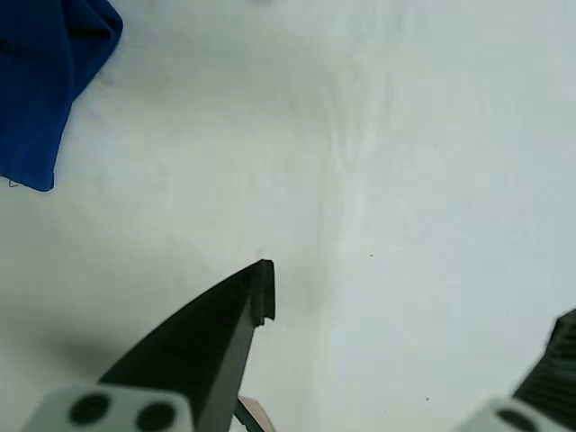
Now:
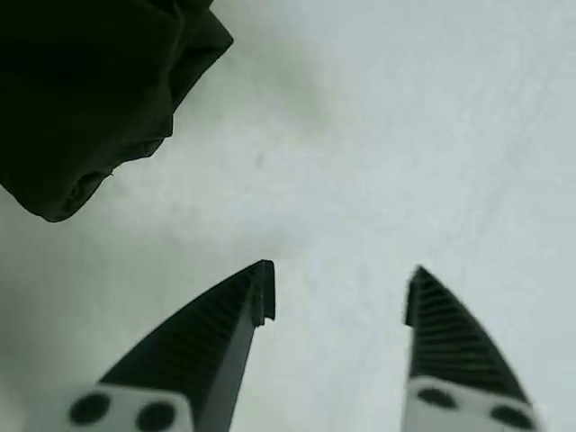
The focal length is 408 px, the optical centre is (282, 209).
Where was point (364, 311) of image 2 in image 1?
[305, 151]
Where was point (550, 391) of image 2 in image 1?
[539, 209]
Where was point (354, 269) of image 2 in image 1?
[280, 102]
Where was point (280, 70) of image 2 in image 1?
out of view
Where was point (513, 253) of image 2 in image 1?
[442, 39]
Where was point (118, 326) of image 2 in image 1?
[71, 223]
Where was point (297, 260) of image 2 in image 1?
[220, 104]
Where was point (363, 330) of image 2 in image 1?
[311, 175]
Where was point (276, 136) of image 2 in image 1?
out of view
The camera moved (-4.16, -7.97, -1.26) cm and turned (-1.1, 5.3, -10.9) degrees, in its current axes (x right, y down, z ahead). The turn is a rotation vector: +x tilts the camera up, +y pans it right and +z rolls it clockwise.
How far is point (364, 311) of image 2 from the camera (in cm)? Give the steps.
Match in image 1: (305, 151)
Lens distortion: small
Without the rotation = (305, 151) rotated by (1.1, -5.3, 10.9) degrees = (279, 145)
Parallax in y = 145 - 311 = -166 px
Pixels from centre = 145 - 209 = -64 px
Depth = (focal length * move down - pixels from centre * move ahead) / parallax = (408 * (-7.97) - (-64) * (-1.26)) / (-166) = (-3251.76 - 80.64) / (-166) = -3332.4 / (-166) = 20.1 cm
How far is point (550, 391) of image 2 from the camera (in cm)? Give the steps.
Match in image 1: (539, 209)
Lens distortion: small
Without the rotation = (539, 209) rotated by (1.1, -5.3, 10.9) degrees = (485, 244)
Parallax in y = 244 - 391 = -147 px
Pixels from centre = 244 - 209 = 35 px
Depth = (focal length * move down - pixels from centre * move ahead) / parallax = (408 * (-7.97) - 35 * (-1.26)) / (-147) = (-3251.76 - (-44.1)) / (-147) = -3207.66 / (-147) = 21.8 cm
